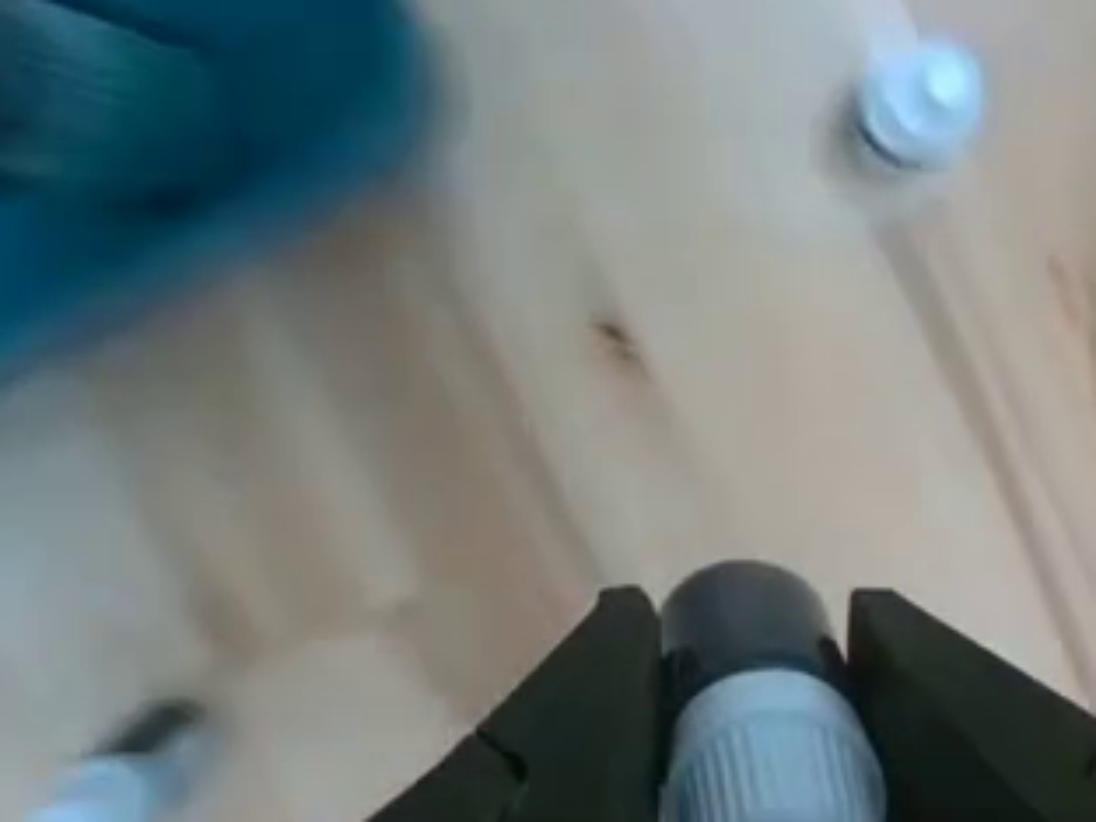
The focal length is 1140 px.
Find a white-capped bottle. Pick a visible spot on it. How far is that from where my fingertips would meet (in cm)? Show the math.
Where the fingertips would meet: pixel (754, 631), depth ≈ 10.9 cm
White-capped bottle: pixel (744, 718), depth ≈ 8.2 cm
Forward = object depth − fingertip depth = 8.2 − 10.9 = -2.7 cm
Right of the fingertips ≈ -0.3 cm
Down from the fingertips ≈ 0.2 cm
Distance = √(forward² + right² + down²) = √((-2.7)² + (-0.3)² + 0.2²) = 2.7 cm
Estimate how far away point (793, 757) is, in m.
0.080
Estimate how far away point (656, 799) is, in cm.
8.9
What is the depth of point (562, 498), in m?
0.220
